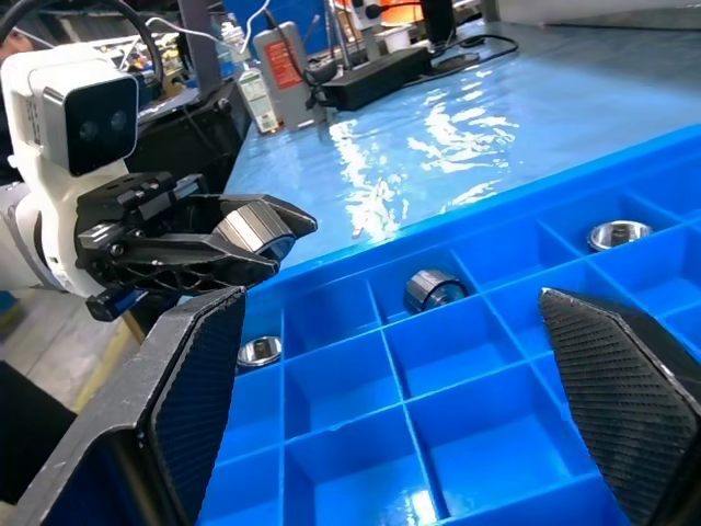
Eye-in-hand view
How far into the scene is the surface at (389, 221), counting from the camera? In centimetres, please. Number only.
41.3
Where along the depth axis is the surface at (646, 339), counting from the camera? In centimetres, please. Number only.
7.1
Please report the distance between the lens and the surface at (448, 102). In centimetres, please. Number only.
69.3
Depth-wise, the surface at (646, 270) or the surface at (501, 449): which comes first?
surface at (501, 449)
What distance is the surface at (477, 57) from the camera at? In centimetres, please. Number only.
87.4
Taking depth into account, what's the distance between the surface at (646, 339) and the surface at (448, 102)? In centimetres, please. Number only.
68.9
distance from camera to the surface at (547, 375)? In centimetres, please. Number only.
18.3
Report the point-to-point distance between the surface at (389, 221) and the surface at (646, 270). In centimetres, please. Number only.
22.7
